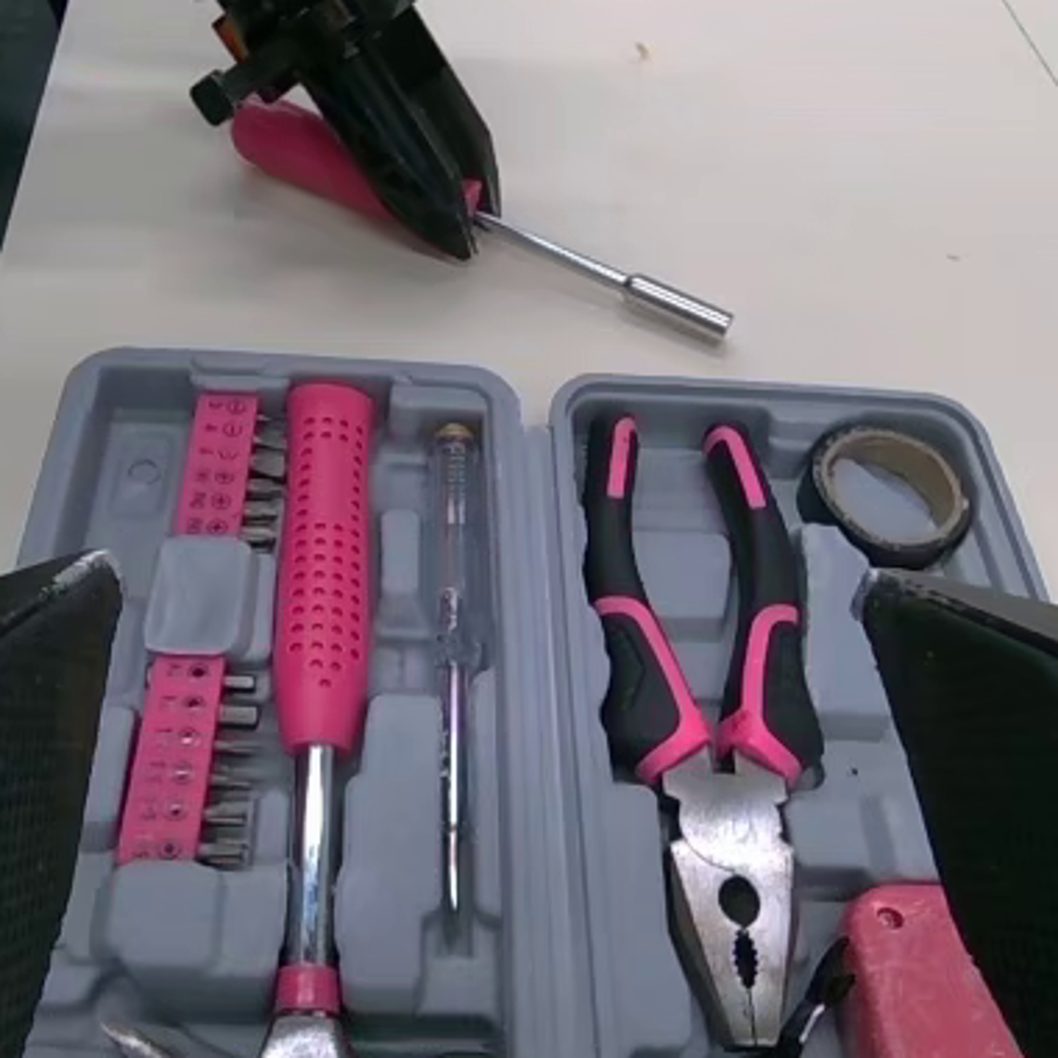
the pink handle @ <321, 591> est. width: 2.1 cm
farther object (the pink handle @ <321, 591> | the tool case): The pink handle
